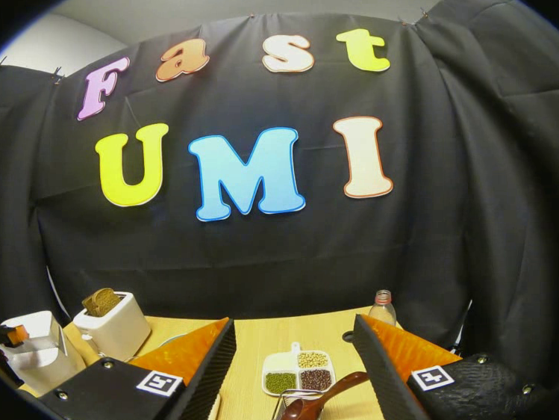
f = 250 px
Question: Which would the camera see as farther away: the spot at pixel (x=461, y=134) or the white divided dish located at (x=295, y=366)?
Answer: The spot at pixel (x=461, y=134)

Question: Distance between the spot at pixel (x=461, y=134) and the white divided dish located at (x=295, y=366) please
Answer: Around 94.0 cm

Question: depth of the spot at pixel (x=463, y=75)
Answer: Around 54.8 cm

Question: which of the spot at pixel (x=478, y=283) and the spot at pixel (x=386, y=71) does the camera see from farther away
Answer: The spot at pixel (x=386, y=71)

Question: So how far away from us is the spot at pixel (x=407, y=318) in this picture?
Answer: Around 67.4 cm

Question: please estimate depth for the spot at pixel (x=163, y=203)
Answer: Around 75.1 cm

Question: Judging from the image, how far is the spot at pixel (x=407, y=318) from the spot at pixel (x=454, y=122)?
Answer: Around 81.6 cm

